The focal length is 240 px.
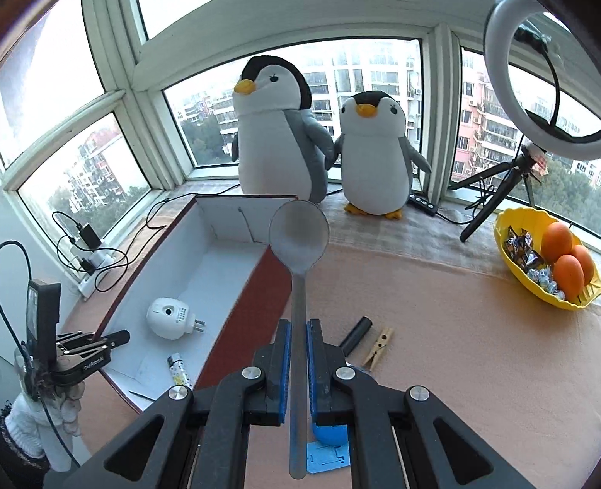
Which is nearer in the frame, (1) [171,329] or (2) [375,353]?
(2) [375,353]

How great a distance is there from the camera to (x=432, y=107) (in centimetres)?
30.7

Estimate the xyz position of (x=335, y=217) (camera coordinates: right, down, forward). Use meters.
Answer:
(0.063, -0.048, 0.430)

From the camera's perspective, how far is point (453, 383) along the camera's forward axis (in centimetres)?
19.8

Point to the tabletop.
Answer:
(470, 344)

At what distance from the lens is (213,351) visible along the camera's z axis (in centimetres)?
17.7

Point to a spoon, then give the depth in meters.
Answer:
(298,243), 0.148 meters

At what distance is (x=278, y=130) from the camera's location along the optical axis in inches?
14.21

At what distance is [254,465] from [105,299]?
0.457 meters

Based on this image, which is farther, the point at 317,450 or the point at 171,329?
the point at 171,329

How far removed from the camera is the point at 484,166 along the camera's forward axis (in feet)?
1.160

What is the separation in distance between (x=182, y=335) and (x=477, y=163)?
1.992ft

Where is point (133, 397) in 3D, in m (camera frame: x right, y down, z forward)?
(-0.175, 0.154, 0.163)

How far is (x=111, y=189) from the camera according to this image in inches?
20.79

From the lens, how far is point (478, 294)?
0.877ft

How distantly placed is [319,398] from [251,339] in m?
0.190

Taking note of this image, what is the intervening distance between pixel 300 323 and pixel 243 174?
383mm

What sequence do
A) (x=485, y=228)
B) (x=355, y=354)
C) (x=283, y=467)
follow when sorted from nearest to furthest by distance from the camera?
(x=283, y=467), (x=355, y=354), (x=485, y=228)

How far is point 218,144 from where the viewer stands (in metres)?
0.602
